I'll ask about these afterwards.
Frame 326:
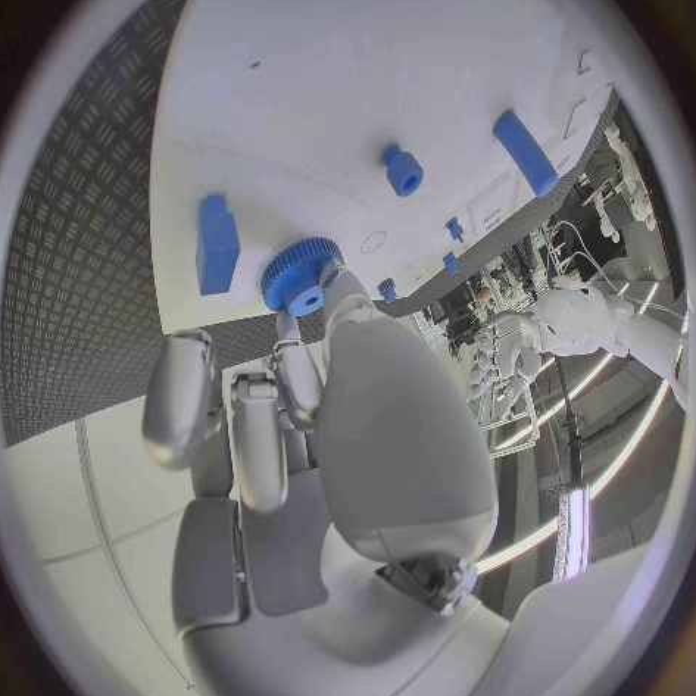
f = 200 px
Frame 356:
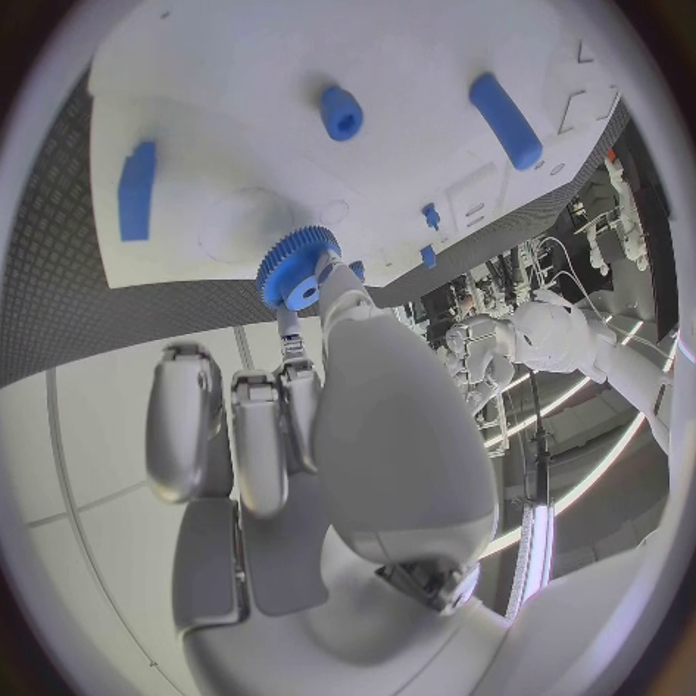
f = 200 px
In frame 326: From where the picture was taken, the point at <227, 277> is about 7 centimeters away.
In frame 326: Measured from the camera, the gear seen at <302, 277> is 12 centimeters away.
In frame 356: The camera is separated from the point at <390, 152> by 10 centimeters.
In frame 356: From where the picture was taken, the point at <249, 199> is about 9 centimeters away.
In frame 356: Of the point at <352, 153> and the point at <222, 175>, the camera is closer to the point at <222, 175>.
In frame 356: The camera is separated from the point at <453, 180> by 14 centimeters.
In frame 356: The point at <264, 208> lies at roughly 11 centimeters from the camera.
